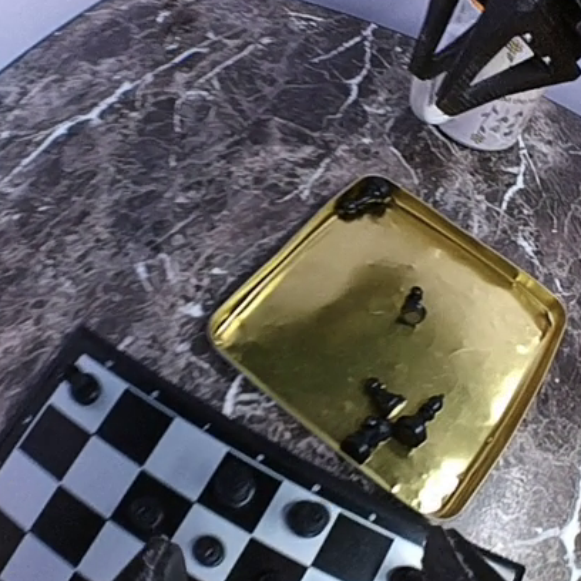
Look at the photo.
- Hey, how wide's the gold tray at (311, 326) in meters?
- 0.182 m, roughly.
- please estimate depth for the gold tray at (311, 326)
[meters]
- Its depth is about 0.288 m.
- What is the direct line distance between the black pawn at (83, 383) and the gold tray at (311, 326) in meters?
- Approximately 0.134 m.
